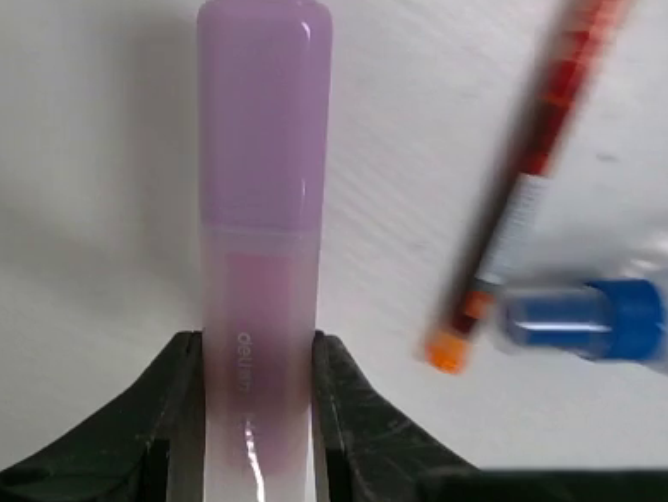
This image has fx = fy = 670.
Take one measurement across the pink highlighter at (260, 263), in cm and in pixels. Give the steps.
Physical size: about 2.2 cm
Edge pixels: (204, 263), (317, 263)
Size in pixels = 317 - 204 = 113 px
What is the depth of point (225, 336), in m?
0.133
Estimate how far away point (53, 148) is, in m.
0.152
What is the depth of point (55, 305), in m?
0.165
